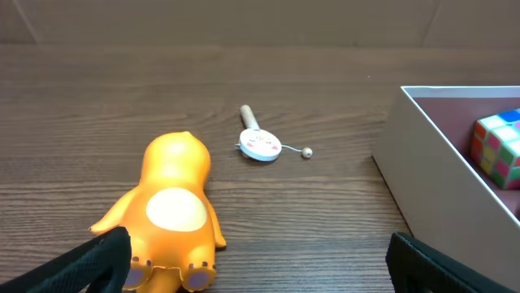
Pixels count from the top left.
> Would you say the wooden handle is less than 10 centimetres from the gripper's fingertips? True or false?
false
> In the approach direction, what's the distance between the fingertips and the small pastel puzzle cube in centimetres? Tell me briefly.
About 16.8 centimetres, forward only.
> I need to line up with the orange toy. How far sideways in centimetres? Tell me briefly.
For the orange toy: 6.0 centimetres left.
> Exercise: find the lateral displacement from the fingertips to the small pastel puzzle cube. (Unit: centimetres) Tell me briefly.
23.7 centimetres right, approximately.
> Tell me whether the jaws would still fall short of the orange toy once pushed 3 centimetres along their axis. True or false?
true
